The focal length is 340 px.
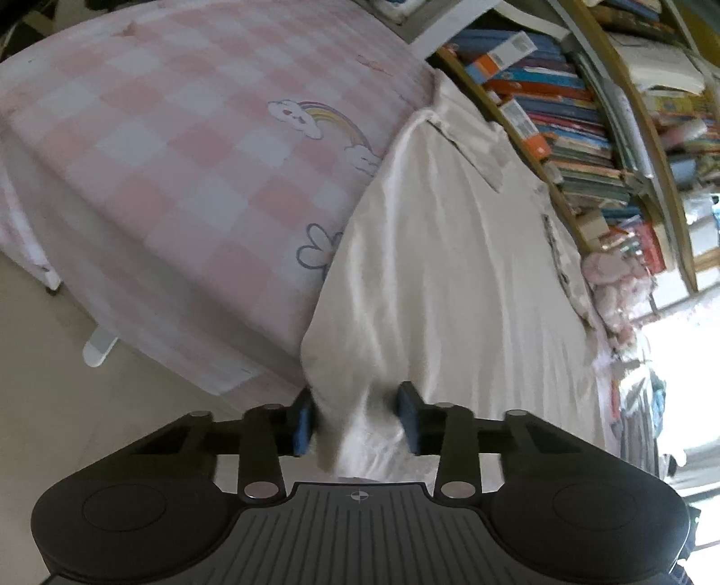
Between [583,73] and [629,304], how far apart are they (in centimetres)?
55.6

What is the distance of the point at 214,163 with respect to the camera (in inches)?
5.50

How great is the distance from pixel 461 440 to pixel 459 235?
8.53 inches

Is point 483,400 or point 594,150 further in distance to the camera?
point 594,150

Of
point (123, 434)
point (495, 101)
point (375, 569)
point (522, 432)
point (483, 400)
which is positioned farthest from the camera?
point (123, 434)

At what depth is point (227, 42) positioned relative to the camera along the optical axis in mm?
172

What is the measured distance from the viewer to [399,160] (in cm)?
24.3

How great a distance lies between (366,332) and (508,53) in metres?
0.592

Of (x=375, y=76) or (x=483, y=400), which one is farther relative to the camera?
(x=375, y=76)

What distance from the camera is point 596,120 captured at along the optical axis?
500mm

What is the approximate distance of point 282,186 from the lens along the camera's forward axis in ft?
0.534

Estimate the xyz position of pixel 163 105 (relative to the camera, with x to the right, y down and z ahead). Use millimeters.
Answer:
(-101, -105, 127)

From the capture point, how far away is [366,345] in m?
0.154

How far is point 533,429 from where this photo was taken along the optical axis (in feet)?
0.272

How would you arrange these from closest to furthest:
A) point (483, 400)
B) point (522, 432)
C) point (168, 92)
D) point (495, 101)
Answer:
1. point (522, 432)
2. point (168, 92)
3. point (483, 400)
4. point (495, 101)

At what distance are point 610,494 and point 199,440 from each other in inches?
3.83

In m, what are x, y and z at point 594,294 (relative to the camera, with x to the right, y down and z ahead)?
(0.587, -0.039, 0.698)

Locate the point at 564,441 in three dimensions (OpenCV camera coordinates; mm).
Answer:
(54, 35, 73)

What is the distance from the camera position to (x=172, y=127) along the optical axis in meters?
0.129

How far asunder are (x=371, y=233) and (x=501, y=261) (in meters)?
0.185

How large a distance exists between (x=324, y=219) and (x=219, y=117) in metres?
0.084

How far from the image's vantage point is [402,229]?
21.5cm
